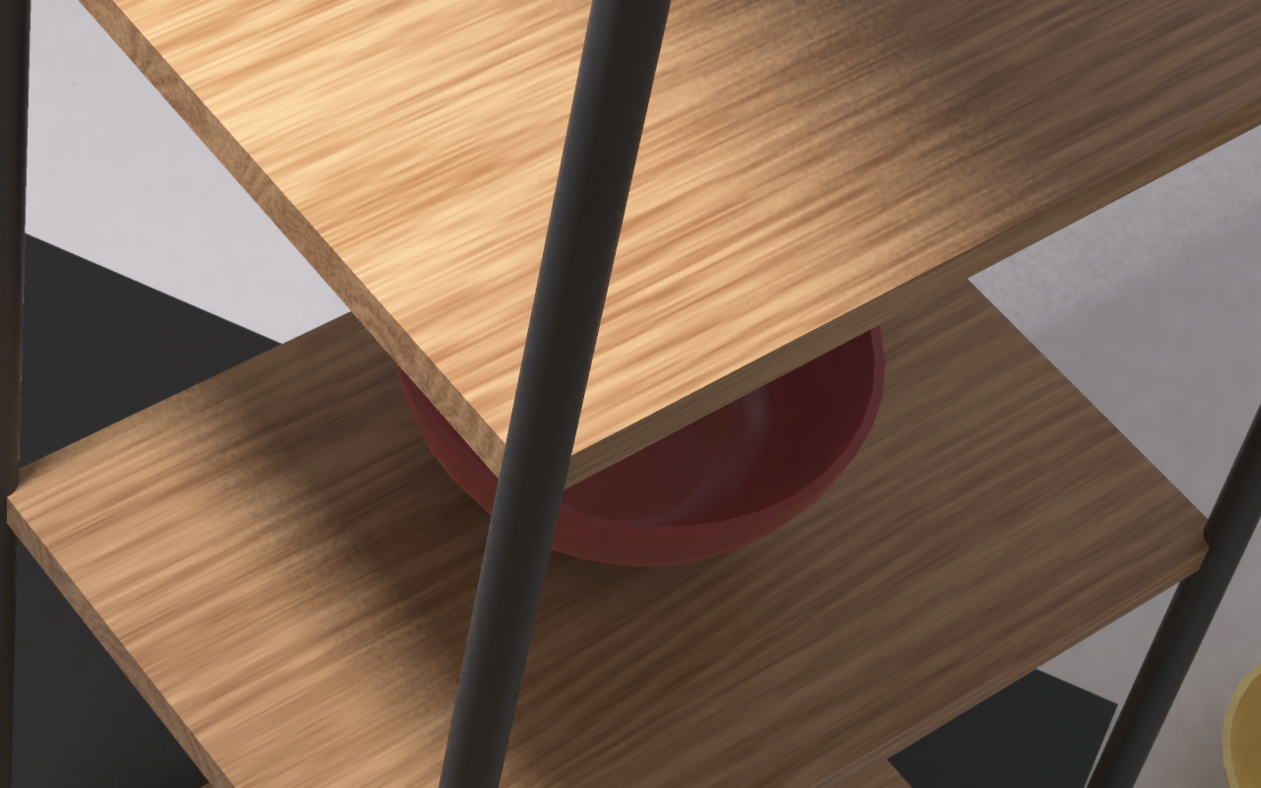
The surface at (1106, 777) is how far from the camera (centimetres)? The camera is 112.6 centimeters from the surface at (1106, 777).
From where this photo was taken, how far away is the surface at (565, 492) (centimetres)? 100.5 centimeters from the camera.
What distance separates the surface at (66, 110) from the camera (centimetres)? Depth: 140.2 centimeters.
